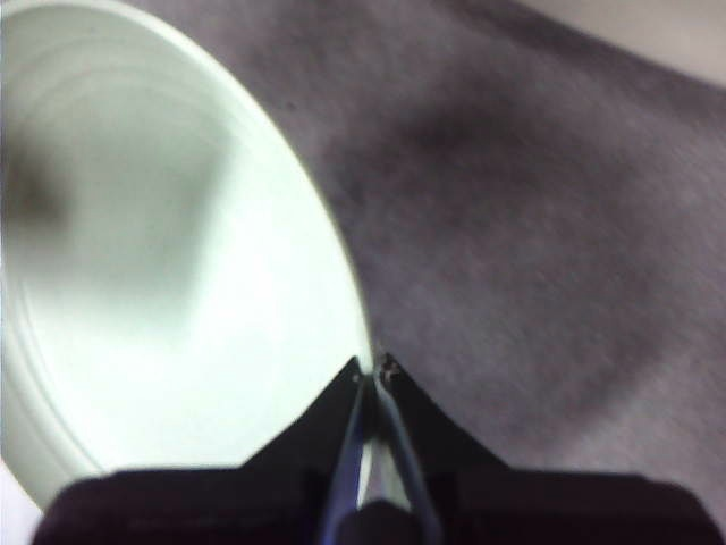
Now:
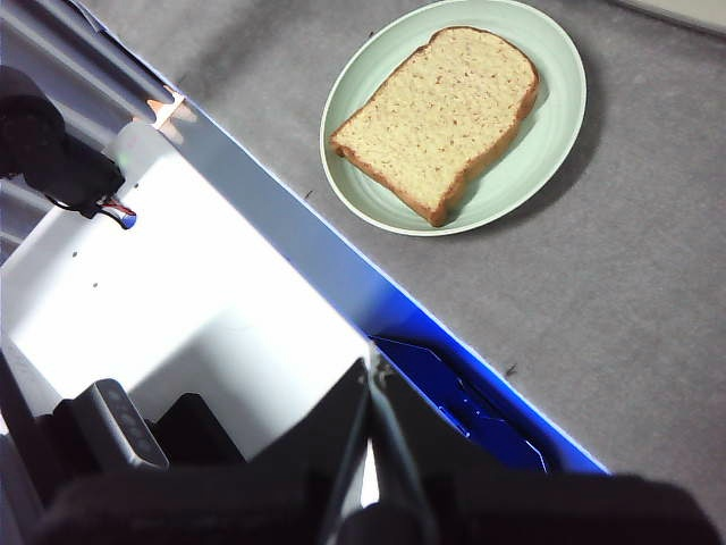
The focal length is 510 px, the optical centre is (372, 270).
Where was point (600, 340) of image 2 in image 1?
out of view
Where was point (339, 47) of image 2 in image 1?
hidden
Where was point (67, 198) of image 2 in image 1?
out of view
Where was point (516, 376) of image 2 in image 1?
out of view
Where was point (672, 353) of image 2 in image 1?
out of view
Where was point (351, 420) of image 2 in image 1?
on the gripper
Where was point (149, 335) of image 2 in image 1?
hidden
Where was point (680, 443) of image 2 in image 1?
out of view
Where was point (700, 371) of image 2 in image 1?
out of view
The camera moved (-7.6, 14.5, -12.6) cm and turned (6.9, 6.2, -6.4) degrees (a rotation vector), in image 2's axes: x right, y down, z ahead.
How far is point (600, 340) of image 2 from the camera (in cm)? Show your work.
Match in image 1: out of view, so can't triangulate
Estimated depth ~ 31.9 cm
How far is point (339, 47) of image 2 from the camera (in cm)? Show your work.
Match in image 1: hidden, so can't triangulate
Estimated depth ~ 47.2 cm
